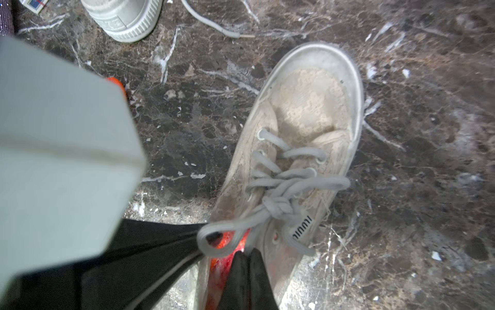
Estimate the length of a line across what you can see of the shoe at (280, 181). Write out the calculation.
Physical size ≈ 8.1 cm
Edge pixels: (232, 160), (330, 203)
Size in the image = √((330 − 232)² + (203 − 160)²) = 107 px
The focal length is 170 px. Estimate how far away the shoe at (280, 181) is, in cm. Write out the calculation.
Distance from the camera = focal length × physical size ÷ size in the image = 170 × 8.1 ÷ 107 = 12.9 cm
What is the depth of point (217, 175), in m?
0.195
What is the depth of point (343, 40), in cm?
18.3
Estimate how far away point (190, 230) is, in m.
0.110
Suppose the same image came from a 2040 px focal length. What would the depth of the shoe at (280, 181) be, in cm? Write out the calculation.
Distance from the camera = focal length × physical size ÷ size in the image = 2040 × 8.1 ÷ 107 = 154.4 cm
